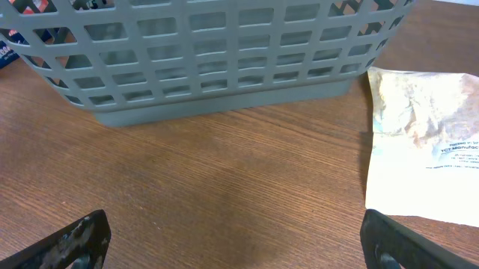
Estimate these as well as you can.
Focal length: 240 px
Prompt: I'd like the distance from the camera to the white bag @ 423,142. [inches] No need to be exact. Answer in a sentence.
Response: In this image, the depth of the white bag @ 423,142 is roughly 9 inches.

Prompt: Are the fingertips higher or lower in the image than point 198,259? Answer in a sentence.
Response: In the image, the fingertips appear higher than point 198,259.

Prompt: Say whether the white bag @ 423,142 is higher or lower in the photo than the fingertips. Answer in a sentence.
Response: The white bag @ 423,142 is higher in the photo.

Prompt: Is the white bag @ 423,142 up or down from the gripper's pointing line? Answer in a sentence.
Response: For pointing at the white bag @ 423,142, the required vertical shift in the gripper frame is down.

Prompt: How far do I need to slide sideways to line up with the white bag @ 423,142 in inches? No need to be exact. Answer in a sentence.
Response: The left-right offset of the white bag @ 423,142 with respect to the end effector is 7 inches to the right.

